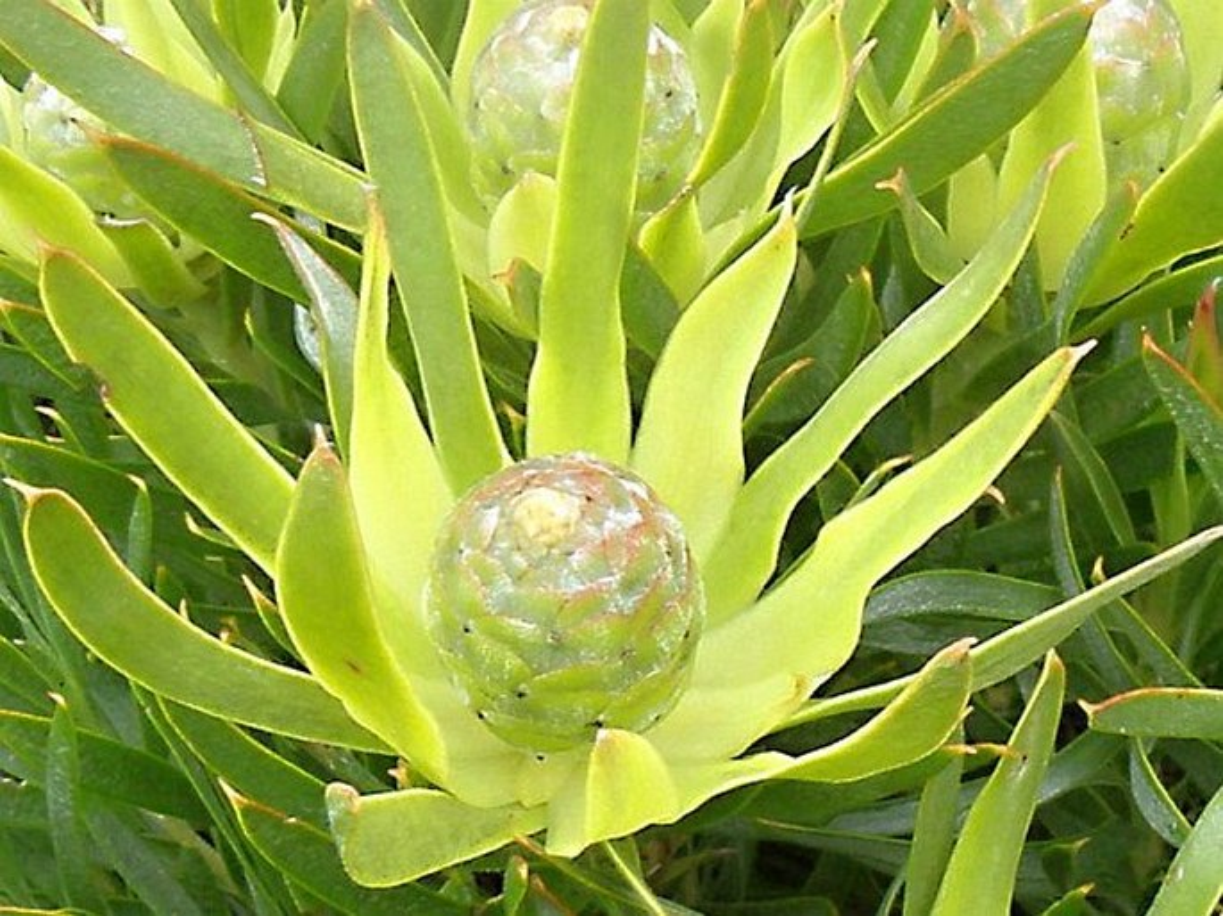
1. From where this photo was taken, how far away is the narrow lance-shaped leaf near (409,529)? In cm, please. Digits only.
19.9
